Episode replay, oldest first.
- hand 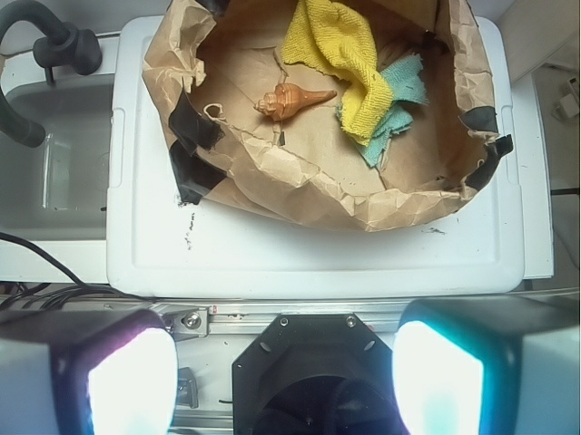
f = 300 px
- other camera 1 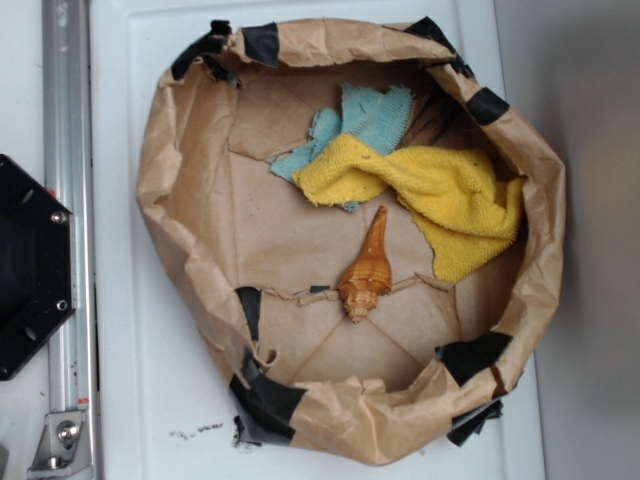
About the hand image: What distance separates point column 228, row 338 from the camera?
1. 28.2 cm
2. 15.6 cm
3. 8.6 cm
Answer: 1
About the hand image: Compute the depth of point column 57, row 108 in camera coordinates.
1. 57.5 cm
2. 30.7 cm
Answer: 2
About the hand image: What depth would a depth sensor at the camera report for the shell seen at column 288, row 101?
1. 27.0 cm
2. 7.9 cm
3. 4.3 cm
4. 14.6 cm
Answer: 1
